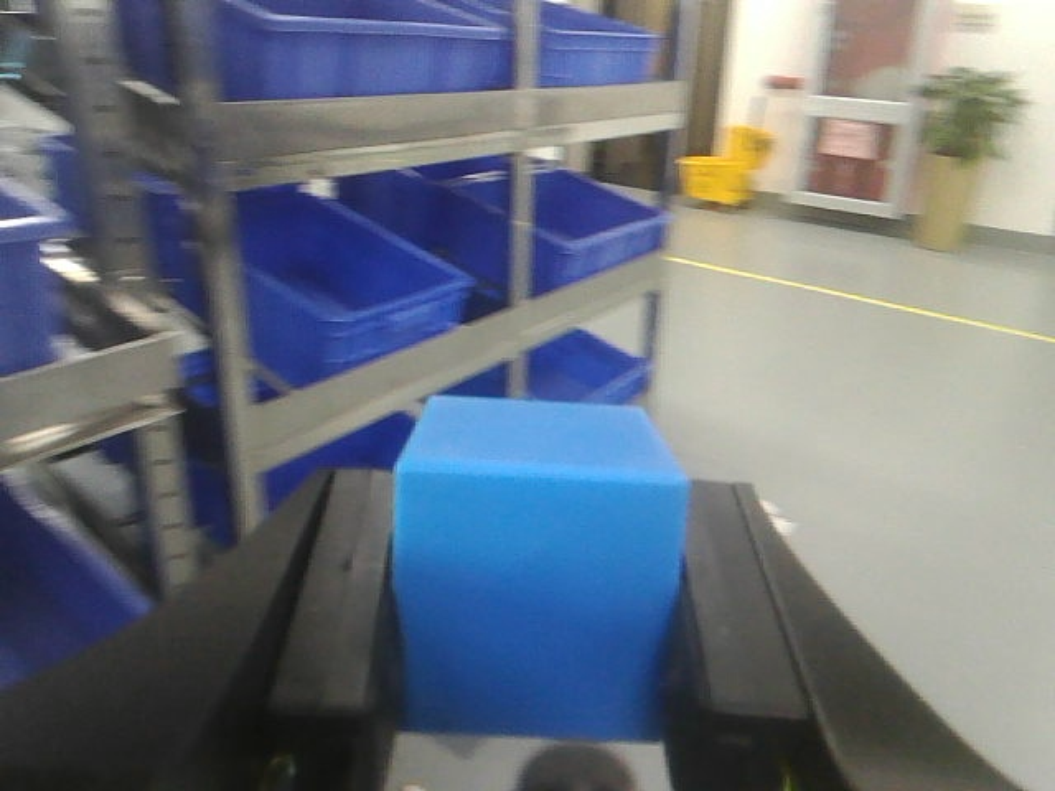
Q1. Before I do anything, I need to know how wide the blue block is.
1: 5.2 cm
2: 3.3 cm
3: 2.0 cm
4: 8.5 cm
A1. 2: 3.3 cm

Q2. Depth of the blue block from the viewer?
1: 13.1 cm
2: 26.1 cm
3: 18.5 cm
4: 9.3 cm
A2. 4: 9.3 cm

